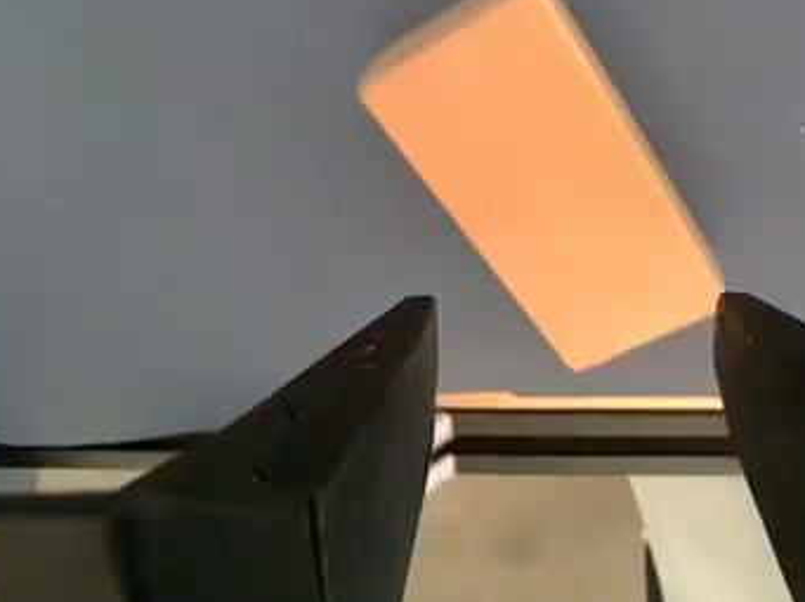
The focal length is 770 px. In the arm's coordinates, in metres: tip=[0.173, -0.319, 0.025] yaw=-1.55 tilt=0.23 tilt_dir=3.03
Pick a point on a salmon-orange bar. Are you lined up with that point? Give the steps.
Salmon-orange bar: at (541, 168)
Where the gripper would land: (569, 235)
Error right in the picture: about -0.005 m
Error up in the picture: about 0.013 m
Picture right, in the arm's axes = (cos(yaw), sin(yaw)) = (cos(-1.55), sin(-1.55)) = (0.021, -1.000)
Picture up, in the arm's axes = (-sin(yaw), cos(yaw)) = (1.000, 0.021)
Move = error right * picture right + error up * picture up = -0.005 * (0.021, -1.000) + 0.013 * (1.000, 0.021) = (0.013, 0.005) m
Goal = tip + move = (0.173, -0.319) + (0.013, 0.005) = (0.186, -0.314) m
Distance to move = sqrt(0.013^2 + 0.005^2) = 0.014 m
Lined up (within 0.02 m)? 0.014 < 0.02, so yes
